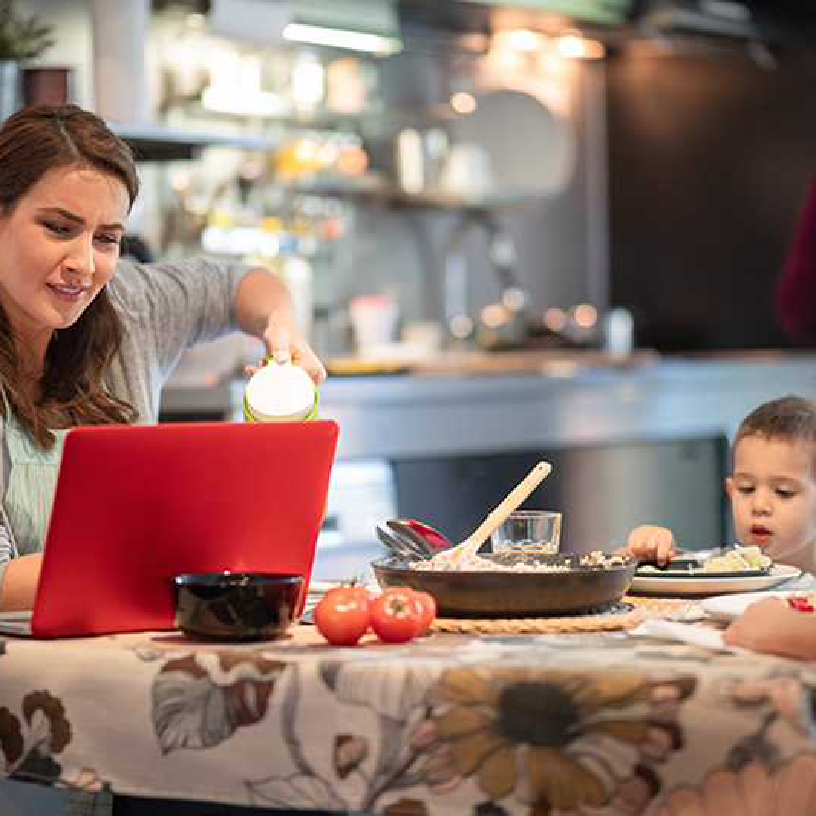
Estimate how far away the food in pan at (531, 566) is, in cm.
304.0
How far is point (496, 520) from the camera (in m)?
3.152
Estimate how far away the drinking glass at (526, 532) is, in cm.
328.9
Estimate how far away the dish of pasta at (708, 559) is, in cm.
332.0
